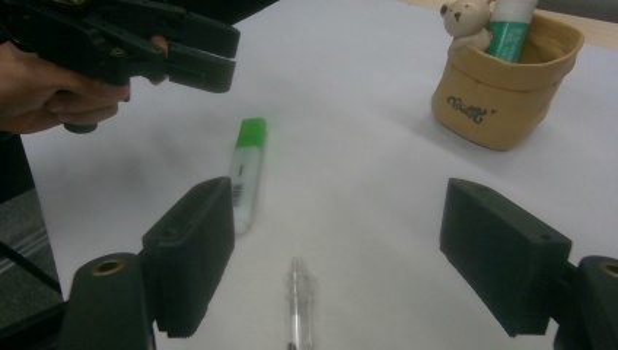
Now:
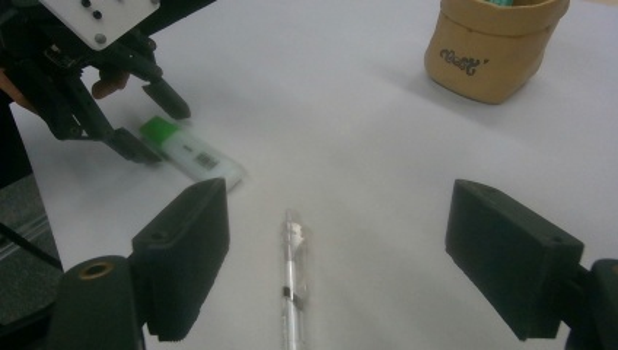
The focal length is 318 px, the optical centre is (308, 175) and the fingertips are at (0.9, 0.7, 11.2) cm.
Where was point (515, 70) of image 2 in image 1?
[521, 121]
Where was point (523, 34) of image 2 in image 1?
[530, 89]
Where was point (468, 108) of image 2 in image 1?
[475, 153]
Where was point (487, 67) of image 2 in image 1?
[494, 117]
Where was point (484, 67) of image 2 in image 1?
[491, 117]
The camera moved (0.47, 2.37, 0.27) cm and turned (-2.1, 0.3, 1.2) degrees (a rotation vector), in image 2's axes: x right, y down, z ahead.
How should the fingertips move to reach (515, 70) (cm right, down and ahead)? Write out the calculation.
Match in image 1: (521, 121)
Lens distortion: small
Corrected for the turn = (521, 121) rotated by (2.1, -0.3, -1.2) degrees = (519, 105)
Disparity in y = 105 − 70 = 35 px
Pixels from centre = 105 − 175 = -70 px
Depth = (focal length × move down − pixels from centre × move ahead) / disparity = (318 × 2.37 − (-70) × 0.27) / 35 = (753.66 − (-18.9)) / 35 = 772.56 / 35 = 22.1 cm
Right of the camera = (x − centre x) × depth / focal length = (515 − 308) × 22.1 / 318 = 14.4 cm
Down from the camera = (y − centre y) × depth / focal length = (70 − 175) × 22.1 / 318 = -7.3 cm
Offset = (right, down, depth) − fingertips = (14.4, -7.3, 22.1) − (0.9, 0.7, 11.2) = (13.5, -8.0, 10.9) cm
Between the fingers? no
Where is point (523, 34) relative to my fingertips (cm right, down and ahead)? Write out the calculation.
Match in image 1: (530, 89)
Lens distortion: small
Corrected for the turn = (530, 89) rotated by (2.1, -0.3, -1.2) degrees = (528, 72)
Disparity in y = 72 − 34 = 38 px
Pixels from centre = 72 − 175 = -103 px
Depth = (focal length × move down − pixels from centre × move ahead) / disparity = (318 × 2.37 − (-103) × 0.27) / 38 = (753.66 − (-27.81)) / 38 = 781.47 / 38 = 20.6 cm
Right of the camera ≈ 14.1 cm
Down from the camera ≈ -9.2 cm
Offset = (right, down, depth) − fingertips = (14.1, -9.2, 20.6) − (0.9, 0.7, 11.2) = (13.2, -9.9, 9.4) cm
Between the fingers? no
